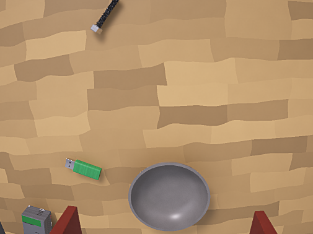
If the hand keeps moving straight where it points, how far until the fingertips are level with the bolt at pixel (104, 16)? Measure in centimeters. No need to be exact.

Approx. 17 centimeters.

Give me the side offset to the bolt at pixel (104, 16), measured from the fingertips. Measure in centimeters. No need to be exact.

Around 7 centimeters to the left.

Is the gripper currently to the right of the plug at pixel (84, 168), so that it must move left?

yes

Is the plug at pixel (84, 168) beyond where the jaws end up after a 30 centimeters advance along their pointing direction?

no

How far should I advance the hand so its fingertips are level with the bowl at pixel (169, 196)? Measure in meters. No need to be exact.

0.17 meters ahead.

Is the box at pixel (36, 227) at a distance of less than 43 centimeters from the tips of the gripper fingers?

yes

